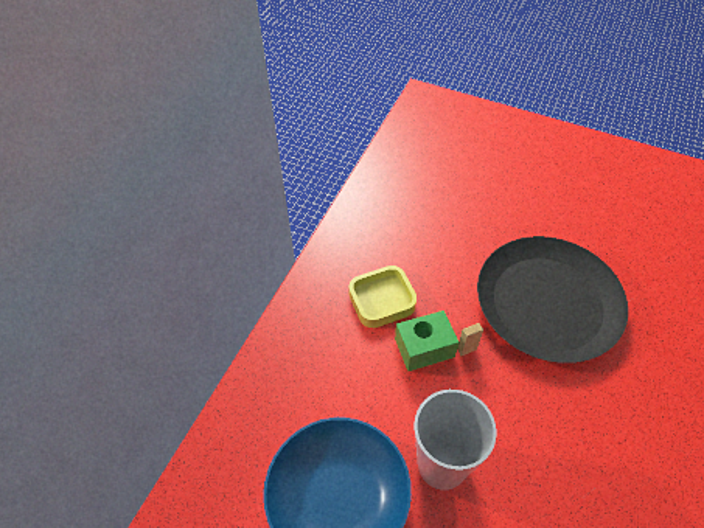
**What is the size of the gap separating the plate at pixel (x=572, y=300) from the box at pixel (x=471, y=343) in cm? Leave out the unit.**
2.5

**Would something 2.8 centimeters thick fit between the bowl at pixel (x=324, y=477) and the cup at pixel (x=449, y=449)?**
nope

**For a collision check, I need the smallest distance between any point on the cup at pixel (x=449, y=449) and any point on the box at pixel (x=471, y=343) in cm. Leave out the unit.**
10.5

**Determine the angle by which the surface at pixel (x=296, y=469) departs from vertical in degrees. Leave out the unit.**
54

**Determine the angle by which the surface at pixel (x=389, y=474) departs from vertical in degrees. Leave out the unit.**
49

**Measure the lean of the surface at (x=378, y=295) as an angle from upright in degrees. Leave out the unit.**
90

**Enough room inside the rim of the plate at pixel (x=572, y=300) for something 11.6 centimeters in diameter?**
yep

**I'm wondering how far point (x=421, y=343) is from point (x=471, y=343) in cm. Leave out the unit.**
6.6

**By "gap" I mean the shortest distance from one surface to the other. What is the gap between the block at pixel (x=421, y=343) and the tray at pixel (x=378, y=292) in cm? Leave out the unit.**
2.5

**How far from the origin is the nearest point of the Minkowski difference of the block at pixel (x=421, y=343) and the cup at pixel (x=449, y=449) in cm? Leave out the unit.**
8.6

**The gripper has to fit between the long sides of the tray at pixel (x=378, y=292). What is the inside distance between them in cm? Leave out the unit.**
6.1

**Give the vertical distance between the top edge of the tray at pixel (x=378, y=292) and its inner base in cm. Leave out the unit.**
1.5

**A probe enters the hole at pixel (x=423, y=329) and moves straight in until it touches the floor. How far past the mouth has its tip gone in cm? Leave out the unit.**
2.1

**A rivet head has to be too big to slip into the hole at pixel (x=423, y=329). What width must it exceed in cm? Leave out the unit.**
2.4

